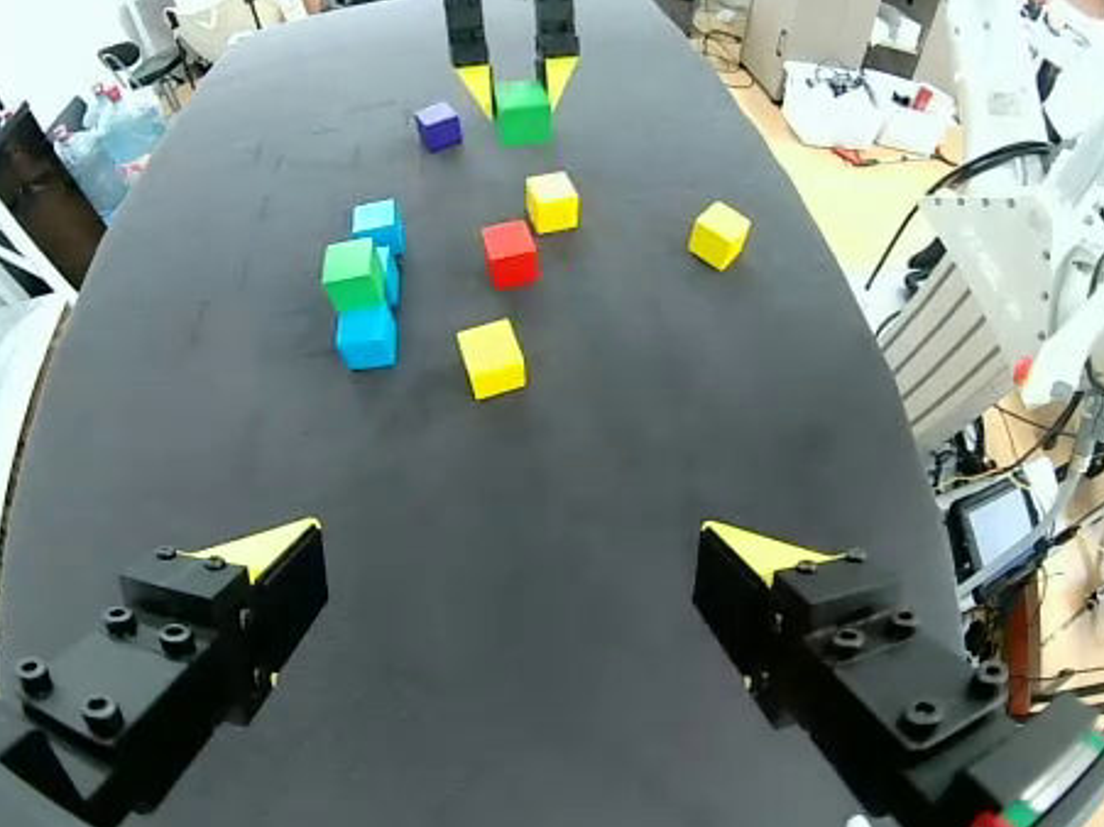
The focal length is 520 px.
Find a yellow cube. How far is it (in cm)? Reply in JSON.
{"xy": [493, 356], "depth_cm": 28.5}
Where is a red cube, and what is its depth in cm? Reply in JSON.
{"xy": [510, 243], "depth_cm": 32.8}
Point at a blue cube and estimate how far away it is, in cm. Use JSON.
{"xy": [368, 331], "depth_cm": 29.9}
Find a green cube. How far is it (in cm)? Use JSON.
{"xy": [520, 99], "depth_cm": 27.4}
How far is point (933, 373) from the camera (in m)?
0.499
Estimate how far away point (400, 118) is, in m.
0.472
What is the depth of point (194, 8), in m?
1.380
